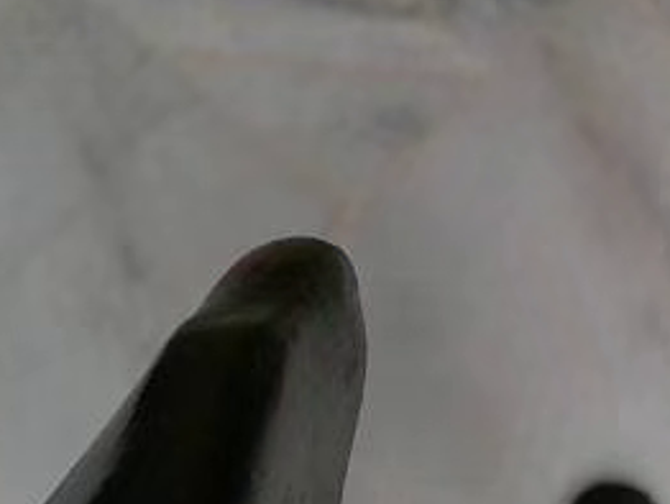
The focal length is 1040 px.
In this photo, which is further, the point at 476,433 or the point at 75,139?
the point at 75,139

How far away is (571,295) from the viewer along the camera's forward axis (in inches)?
26.04

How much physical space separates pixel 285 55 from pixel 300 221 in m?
0.126

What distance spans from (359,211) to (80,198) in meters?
0.208

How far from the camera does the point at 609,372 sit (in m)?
0.645

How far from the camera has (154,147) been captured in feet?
2.525

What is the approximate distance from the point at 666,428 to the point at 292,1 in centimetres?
40.2

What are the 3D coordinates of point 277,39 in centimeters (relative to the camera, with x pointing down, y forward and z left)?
(-15.5, 76.1, 4.0)

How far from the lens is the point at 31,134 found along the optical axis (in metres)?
0.805

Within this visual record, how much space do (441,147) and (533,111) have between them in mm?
68

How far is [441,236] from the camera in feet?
2.277

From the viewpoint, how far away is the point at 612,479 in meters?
0.632

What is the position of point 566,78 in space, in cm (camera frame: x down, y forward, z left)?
(-12.0, 69.4, -16.0)

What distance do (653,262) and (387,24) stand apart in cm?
25.5

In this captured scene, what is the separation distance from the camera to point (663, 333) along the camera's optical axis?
640 millimetres

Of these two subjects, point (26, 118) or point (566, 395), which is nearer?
point (566, 395)

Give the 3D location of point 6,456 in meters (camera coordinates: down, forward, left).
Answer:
(0.138, 0.752, 0.218)

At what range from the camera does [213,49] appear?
2.543 ft

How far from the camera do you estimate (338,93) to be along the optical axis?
73.7 centimetres

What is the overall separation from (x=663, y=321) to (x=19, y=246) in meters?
0.458
